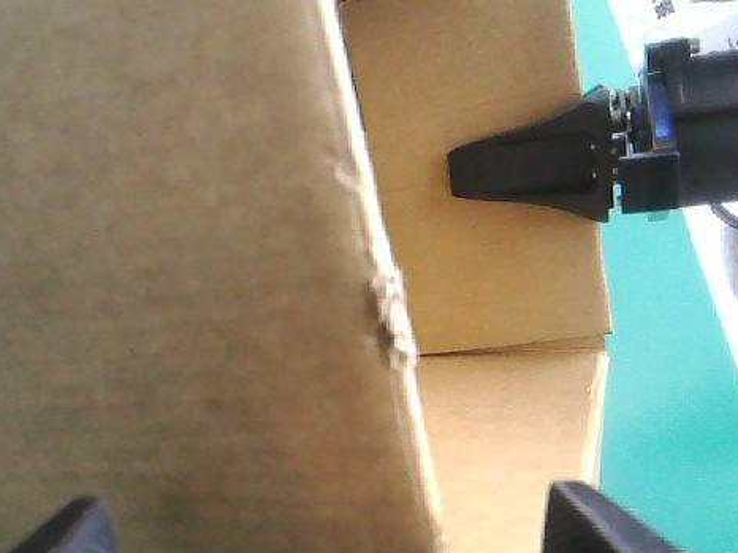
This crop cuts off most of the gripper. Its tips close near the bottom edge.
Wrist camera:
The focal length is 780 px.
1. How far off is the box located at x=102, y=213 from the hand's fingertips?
6.1 cm
